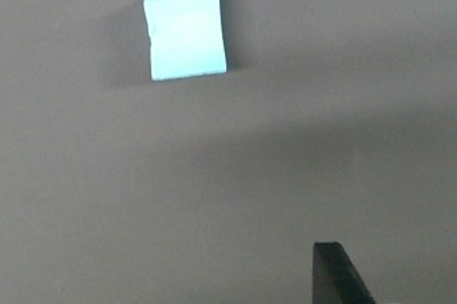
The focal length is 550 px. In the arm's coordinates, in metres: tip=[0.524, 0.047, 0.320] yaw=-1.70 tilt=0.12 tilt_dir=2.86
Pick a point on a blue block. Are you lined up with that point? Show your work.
Blue block: pixel (183, 17)
Spot straight below the gripper: (184, 66)
Error right in the image ≈ 0.002 m
Error up in the image ≈ 0.050 m
Image right, in the arm's axes = (cos(yaw), sin(yaw)) = (cos(-1.70), sin(-1.70)) = (-0.129, -0.992)
Image up, in the arm's axes = (-sin(yaw), cos(yaw)) = (0.992, -0.129)
Move = error right × image right + error up × image up = 0.002 × (-0.129, -0.992) + 0.050 × (0.992, -0.129) = (0.049, -0.008) m
Goal = tip + move = (0.524, 0.047) + (0.049, -0.008) = (0.573, 0.039) m
Length of the move = √(0.049² + (-0.008)²) = 0.050 m
Lined up (within 0.02 m)? 0.050 ≥ 0.02, so no
